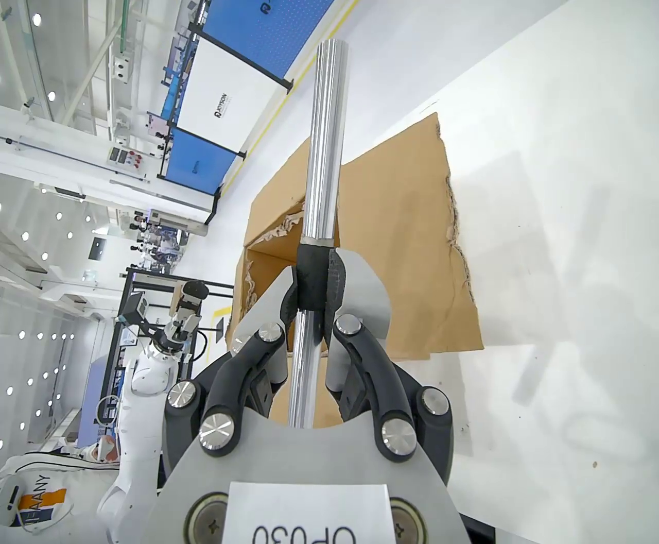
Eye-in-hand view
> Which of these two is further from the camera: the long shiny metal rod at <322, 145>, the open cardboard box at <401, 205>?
open cardboard box
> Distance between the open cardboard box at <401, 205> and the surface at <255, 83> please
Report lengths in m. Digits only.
3.42
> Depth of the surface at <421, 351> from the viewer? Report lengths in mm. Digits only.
189
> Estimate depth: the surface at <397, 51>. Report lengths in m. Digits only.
1.46
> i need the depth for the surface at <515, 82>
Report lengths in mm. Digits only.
297
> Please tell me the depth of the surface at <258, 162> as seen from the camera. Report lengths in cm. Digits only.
326
